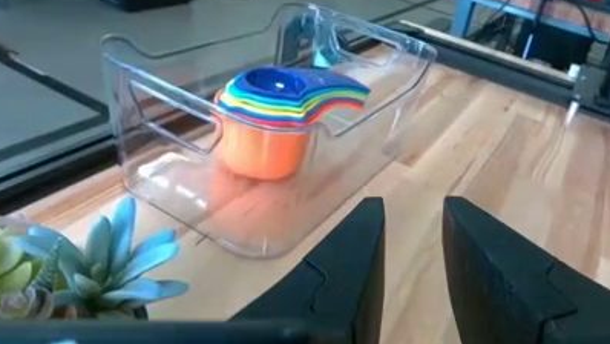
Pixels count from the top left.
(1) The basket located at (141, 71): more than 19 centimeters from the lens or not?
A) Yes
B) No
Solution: A
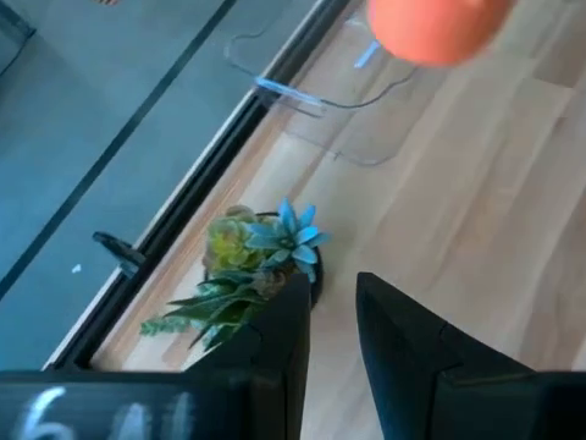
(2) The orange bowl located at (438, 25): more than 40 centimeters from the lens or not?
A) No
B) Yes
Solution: A
